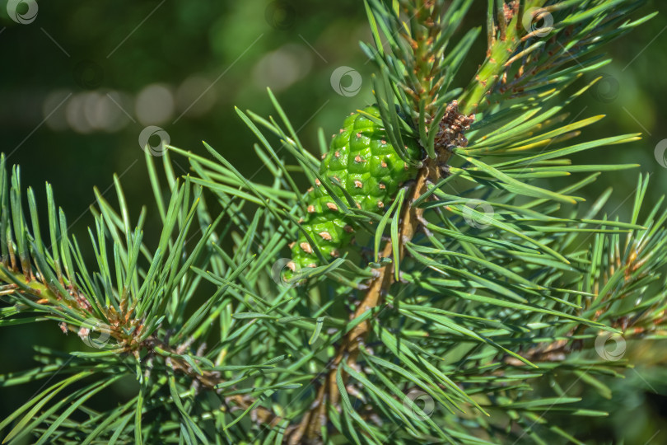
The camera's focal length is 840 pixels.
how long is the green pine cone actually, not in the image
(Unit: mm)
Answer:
Around 42 mm
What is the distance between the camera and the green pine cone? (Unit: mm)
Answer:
Around 202 mm
